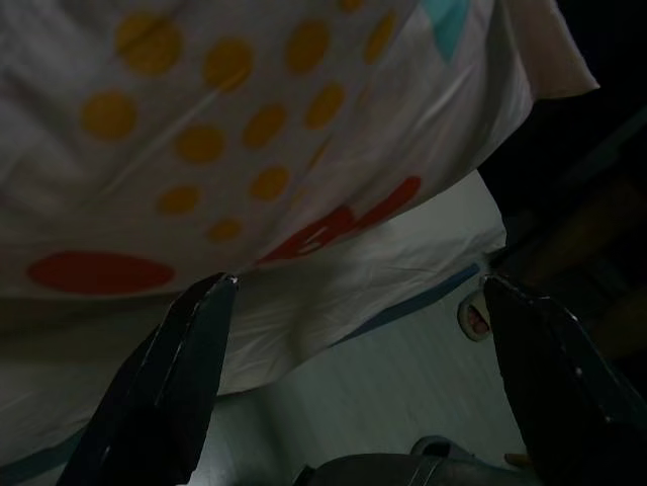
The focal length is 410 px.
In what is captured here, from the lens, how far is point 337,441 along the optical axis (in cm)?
77.4

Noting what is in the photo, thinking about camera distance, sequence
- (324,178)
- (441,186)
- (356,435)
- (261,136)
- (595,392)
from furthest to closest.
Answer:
(356,435), (441,186), (324,178), (261,136), (595,392)

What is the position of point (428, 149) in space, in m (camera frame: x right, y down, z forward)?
(0.061, -0.056, 0.253)

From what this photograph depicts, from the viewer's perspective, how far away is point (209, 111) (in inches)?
5.35

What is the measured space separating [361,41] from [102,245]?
12.7cm

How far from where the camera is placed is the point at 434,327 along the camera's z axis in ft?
3.17

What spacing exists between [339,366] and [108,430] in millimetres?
795

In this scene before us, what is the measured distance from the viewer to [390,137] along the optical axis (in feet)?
0.73

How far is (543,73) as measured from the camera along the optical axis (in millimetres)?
263

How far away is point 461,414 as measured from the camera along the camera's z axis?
0.91m

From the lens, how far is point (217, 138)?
14.8 centimetres

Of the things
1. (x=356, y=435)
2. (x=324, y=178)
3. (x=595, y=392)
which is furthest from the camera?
(x=356, y=435)

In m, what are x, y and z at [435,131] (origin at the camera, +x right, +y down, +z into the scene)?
(0.063, -0.065, 0.245)

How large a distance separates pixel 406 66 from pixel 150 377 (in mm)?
178

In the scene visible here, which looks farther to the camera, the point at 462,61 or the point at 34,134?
the point at 462,61

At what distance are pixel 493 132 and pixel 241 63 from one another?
0.21m

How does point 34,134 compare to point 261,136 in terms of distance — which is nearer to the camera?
point 34,134

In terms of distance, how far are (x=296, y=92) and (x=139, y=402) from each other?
120 millimetres

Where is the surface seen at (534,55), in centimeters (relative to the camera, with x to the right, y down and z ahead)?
(12.6, -11.3, 25.3)

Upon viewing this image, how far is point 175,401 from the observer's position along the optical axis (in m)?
0.07

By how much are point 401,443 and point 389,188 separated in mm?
726

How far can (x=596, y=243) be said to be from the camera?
91.3cm

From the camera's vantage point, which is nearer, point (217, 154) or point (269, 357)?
point (217, 154)
